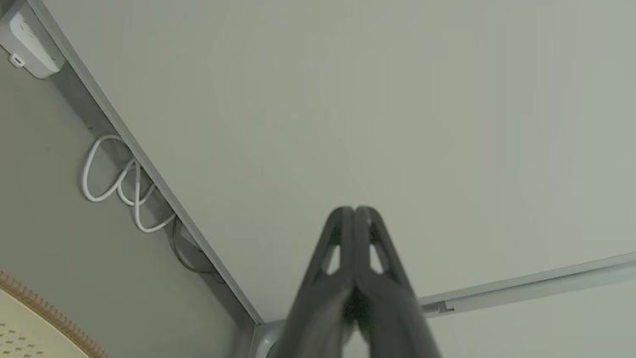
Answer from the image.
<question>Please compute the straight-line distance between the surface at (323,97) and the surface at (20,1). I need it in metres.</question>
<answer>Around 0.476 m.</answer>
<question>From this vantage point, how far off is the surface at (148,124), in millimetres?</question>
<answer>Depth: 718 mm.</answer>
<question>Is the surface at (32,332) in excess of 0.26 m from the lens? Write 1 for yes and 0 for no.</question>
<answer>1</answer>
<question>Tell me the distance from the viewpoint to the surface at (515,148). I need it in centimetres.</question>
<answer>It's 67.2 cm away.</answer>
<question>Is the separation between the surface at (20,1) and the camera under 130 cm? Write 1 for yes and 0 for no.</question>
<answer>1</answer>
